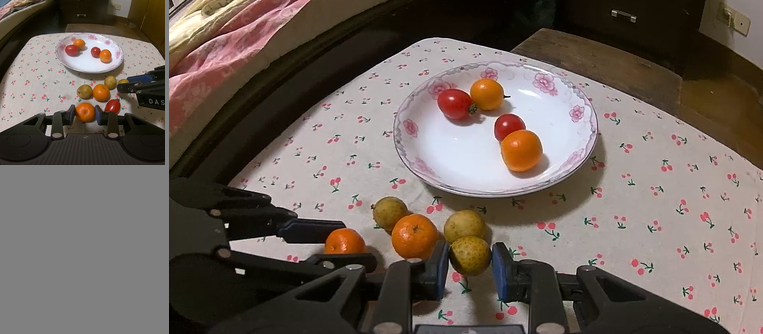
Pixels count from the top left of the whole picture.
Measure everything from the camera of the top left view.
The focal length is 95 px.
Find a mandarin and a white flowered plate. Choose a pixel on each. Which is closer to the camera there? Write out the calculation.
Mandarin: at (85, 112), depth: about 14.2 cm
White flowered plate: at (119, 62), depth: about 21.8 cm
Depths: 14.2 < 21.8
Closer: mandarin
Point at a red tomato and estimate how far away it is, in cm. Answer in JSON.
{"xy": [112, 106], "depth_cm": 16.5}
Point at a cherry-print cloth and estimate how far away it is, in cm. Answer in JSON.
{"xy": [35, 81], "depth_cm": 20.9}
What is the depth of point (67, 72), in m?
0.229
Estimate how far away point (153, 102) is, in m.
0.085
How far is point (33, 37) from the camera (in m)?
0.337
